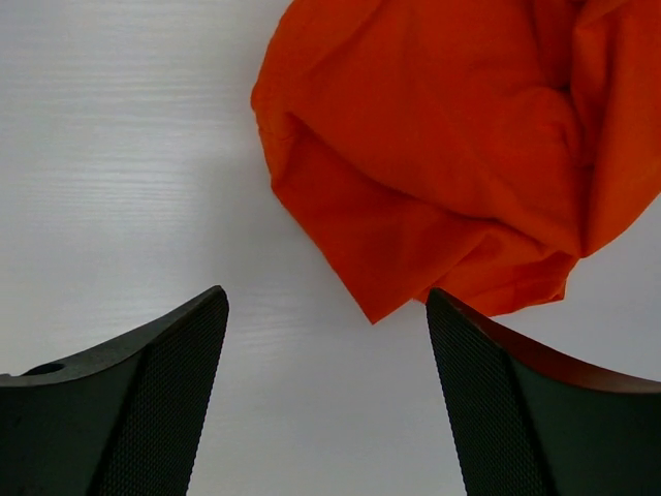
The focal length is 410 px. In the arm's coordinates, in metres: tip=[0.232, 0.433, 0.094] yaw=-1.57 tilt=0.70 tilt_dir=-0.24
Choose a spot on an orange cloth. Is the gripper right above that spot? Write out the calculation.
Orange cloth: pixel (462, 147)
Where the gripper would land: (299, 253)
Error right in the image: about 0.086 m
Error up in the image: about 0.058 m
Image right, in the arm's axes = (cos(yaw), sin(yaw)) = (cos(-1.57), sin(-1.57)) = (0.001, -1.000)
Image up, in the arm's axes = (-sin(yaw), cos(yaw)) = (1.000, 0.001)
Move = error right * image right + error up * image up = 0.086 * (0.001, -1.000) + 0.058 * (1.000, 0.001) = (0.058, -0.086) m
Goal = tip + move = (0.232, 0.433) + (0.058, -0.086) = (0.290, 0.347) m
Distance to move = sqrt(0.058^2 + (-0.086)^2) = 0.104 m
Lined up (within 0.02 m)? 0.104 >= 0.02, so no
